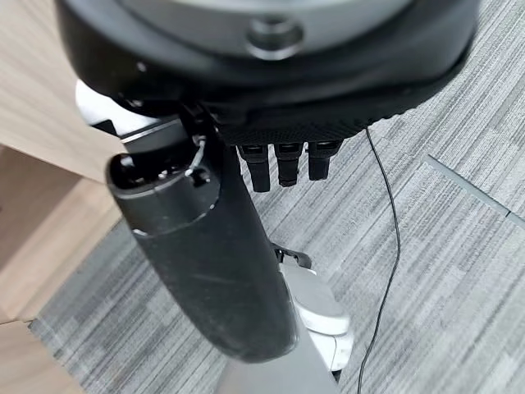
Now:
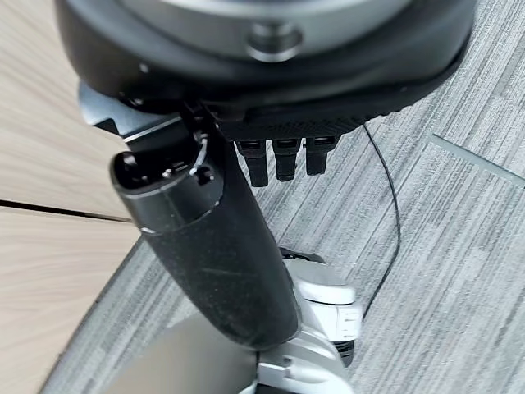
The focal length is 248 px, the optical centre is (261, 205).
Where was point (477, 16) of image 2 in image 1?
[482, 50]
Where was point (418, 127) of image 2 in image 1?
[416, 146]
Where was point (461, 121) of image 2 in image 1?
[455, 147]
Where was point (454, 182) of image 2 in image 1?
[442, 202]
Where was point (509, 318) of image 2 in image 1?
[477, 338]
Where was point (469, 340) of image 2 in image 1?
[438, 353]
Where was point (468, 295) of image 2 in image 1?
[442, 310]
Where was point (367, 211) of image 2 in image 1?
[357, 218]
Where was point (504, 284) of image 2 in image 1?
[477, 304]
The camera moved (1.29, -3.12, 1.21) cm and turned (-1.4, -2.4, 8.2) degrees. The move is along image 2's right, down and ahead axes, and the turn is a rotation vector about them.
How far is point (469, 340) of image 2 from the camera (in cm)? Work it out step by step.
Match in image 1: (438, 353)
Lens distortion: small
With the camera's turn undone = (438, 353) rotated by (1.4, 2.4, -8.2) degrees = (471, 322)
Shift in y = 322 − 340 = -18 px
Pixels from centre = 322 − 205 = 117 px
Depth = (focal length × move down − pixels from centre × move ahead) ÷ shift = (248 × (-3.12) − 117 × 1.21) ÷ (-18) = (-773.76 − 141.57) ÷ (-18) = -915.33 ÷ (-18) = 50.9 cm
